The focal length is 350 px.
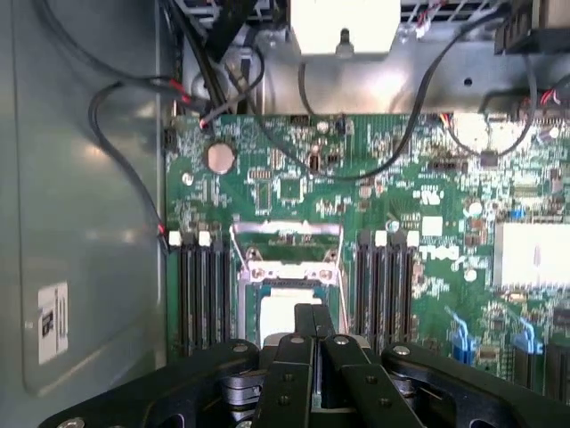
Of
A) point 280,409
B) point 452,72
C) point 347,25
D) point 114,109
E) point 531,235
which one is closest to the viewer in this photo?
point 280,409

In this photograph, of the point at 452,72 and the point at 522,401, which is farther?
the point at 452,72

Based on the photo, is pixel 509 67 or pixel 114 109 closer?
pixel 114 109

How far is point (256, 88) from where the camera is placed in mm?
253

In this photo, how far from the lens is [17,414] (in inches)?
5.05

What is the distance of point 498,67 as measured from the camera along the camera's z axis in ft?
0.79

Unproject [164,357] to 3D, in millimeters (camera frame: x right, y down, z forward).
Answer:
(-88, 102, 257)

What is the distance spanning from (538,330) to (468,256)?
6.9 cm

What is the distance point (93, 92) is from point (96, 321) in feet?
0.37

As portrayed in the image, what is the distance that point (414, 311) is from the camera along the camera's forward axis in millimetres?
240

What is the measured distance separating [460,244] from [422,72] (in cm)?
12.2

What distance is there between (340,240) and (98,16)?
188 millimetres

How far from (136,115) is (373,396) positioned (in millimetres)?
199

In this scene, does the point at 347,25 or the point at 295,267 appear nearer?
the point at 347,25

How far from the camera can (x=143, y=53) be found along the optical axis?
0.22 m

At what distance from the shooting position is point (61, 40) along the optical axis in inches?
5.26

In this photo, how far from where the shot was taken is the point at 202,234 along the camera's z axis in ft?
0.76

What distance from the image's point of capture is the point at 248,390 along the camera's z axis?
0.10 meters

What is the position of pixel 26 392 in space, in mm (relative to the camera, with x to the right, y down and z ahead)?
(-98, 66, 132)

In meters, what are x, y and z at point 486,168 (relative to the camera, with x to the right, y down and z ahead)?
(0.134, -0.033, 0.230)

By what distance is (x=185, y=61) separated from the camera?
0.850 feet

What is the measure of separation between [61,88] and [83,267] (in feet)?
0.26

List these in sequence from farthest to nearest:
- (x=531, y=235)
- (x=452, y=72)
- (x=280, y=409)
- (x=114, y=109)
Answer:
(x=452, y=72) → (x=531, y=235) → (x=114, y=109) → (x=280, y=409)
